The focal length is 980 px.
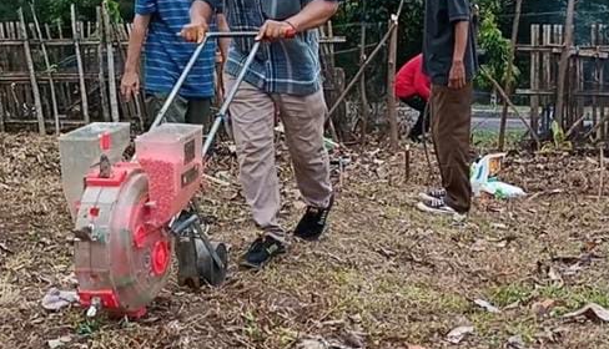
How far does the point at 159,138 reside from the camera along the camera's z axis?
3.27 meters

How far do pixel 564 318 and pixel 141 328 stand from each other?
154cm

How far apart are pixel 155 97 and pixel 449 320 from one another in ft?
6.89

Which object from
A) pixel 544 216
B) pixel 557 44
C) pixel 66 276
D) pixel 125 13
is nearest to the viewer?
pixel 66 276

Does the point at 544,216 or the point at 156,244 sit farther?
the point at 544,216

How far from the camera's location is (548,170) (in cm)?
801

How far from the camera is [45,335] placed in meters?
3.17

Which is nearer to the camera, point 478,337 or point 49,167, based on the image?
point 478,337

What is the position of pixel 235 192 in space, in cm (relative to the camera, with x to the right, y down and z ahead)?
(-44, 11, 626)

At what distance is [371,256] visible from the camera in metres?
4.51

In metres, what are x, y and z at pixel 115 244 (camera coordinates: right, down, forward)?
(-0.56, 0.21, 2.94)

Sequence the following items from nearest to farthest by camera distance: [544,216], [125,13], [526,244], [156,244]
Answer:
1. [156,244]
2. [526,244]
3. [544,216]
4. [125,13]

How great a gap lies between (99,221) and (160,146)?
41cm

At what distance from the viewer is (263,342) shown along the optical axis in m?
3.18

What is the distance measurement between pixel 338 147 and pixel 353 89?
1271mm

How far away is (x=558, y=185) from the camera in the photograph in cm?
726

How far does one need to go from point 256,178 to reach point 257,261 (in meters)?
0.34

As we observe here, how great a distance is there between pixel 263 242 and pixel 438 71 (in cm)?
185

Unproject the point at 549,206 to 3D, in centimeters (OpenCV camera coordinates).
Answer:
(157, 20, 639)

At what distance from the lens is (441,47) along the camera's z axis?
5428 mm

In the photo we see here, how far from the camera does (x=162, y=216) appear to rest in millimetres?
3219

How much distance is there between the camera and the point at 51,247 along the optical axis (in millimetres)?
4925

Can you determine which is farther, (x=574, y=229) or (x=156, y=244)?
(x=574, y=229)
